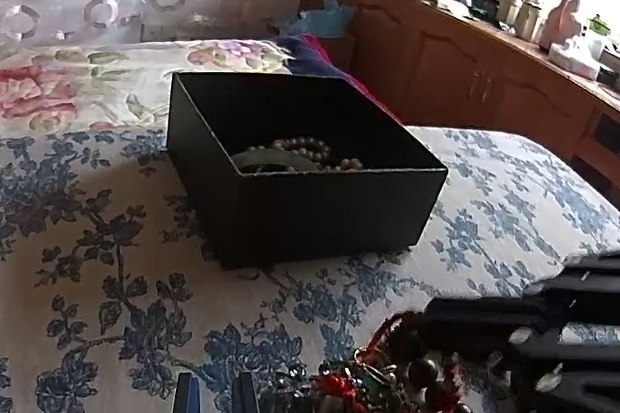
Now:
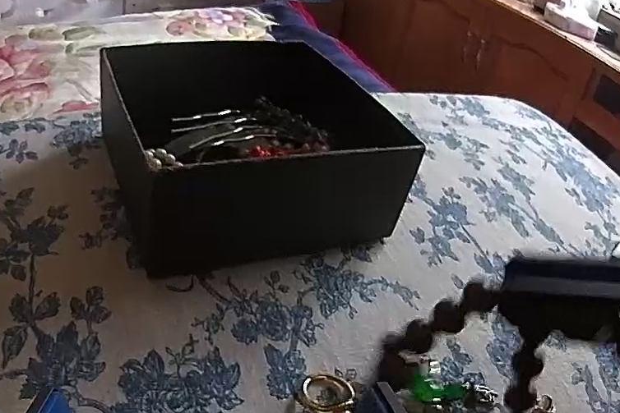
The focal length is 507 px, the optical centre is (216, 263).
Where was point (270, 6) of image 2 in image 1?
[286, 40]
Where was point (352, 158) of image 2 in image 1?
[390, 176]
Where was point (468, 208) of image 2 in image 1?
[478, 226]
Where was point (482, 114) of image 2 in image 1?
[490, 147]
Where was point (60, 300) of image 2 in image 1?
[147, 283]
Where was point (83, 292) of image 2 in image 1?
[166, 277]
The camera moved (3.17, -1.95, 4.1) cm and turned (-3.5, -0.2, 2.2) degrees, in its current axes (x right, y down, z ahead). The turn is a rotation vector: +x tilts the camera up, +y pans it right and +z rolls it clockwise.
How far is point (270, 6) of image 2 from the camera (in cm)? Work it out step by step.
In image 1: (286, 40)
Lens distortion: too large to triangulate
Estimated depth ≈ 140.5 cm
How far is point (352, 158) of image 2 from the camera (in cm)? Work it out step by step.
In image 1: (390, 176)
Lens distortion: too large to triangulate
Estimated depth ≈ 19.9 cm
